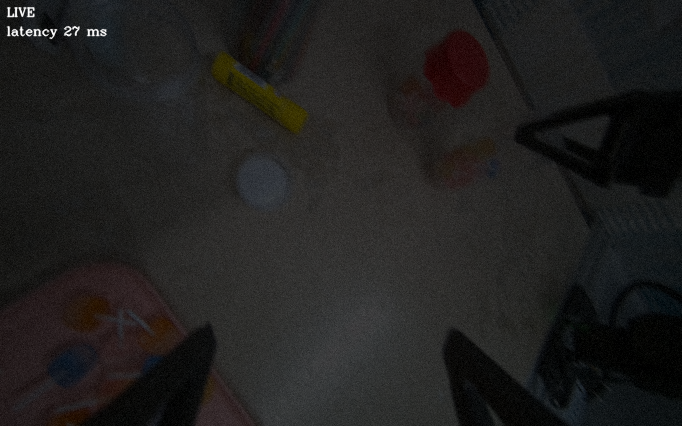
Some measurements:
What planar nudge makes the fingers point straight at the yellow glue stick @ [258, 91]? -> Go 2.7 inches left and 3.0 inches up.
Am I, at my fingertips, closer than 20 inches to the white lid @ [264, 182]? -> yes
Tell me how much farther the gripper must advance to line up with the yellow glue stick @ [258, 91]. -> About 7.5 inches, forward only.
